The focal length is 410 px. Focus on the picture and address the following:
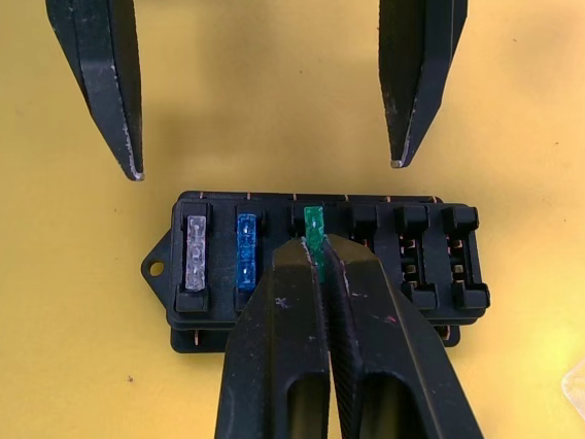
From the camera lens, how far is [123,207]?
4.96 inches

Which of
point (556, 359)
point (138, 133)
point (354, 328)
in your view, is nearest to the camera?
point (354, 328)

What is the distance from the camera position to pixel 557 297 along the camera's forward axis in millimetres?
145

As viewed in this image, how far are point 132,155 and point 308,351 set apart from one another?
68 mm

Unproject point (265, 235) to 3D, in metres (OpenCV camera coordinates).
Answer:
(-0.008, 0.005, 0.118)

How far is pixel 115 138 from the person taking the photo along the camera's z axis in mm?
97

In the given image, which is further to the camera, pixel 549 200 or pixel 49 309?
pixel 549 200

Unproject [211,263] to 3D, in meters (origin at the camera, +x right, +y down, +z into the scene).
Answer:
(-0.023, 0.012, 0.112)

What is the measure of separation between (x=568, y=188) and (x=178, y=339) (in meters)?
0.155

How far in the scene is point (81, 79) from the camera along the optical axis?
0.090m

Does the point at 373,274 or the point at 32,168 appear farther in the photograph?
the point at 32,168

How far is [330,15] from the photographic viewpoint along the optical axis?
0.159 meters

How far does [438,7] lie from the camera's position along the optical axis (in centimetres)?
9.8

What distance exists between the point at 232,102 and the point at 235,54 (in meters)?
0.021

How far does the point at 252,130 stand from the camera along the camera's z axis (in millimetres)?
142

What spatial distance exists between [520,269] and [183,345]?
11.8 centimetres

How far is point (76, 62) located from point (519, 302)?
0.498 ft

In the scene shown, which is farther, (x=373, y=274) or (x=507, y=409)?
(x=507, y=409)

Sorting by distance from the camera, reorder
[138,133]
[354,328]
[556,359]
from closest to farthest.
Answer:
1. [354,328]
2. [138,133]
3. [556,359]

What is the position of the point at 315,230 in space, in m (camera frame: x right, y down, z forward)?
(0.005, 0.003, 0.101)

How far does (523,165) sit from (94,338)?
0.540 feet

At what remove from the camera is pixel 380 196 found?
137 mm

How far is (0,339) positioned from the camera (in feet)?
0.368
